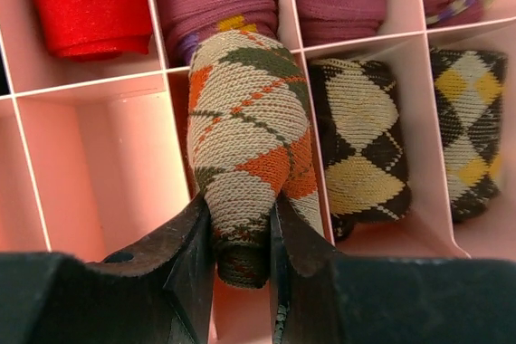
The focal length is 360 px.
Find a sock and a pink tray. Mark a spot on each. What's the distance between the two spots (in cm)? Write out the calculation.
Sock: at (354, 91), depth ~ 17.4 cm
Pink tray: at (72, 167), depth ~ 18.2 cm
Difference across the image ~ 14.7 cm
Depth difference = 18.2 - 17.4 = 0.8 cm
Distance = sqrt(difference across the image**2 + depth difference**2) = sqrt(14.7**2 + 0.8**2) = 14.7 cm
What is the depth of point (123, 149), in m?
0.205
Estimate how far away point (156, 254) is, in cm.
7.7
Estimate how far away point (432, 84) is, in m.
0.166
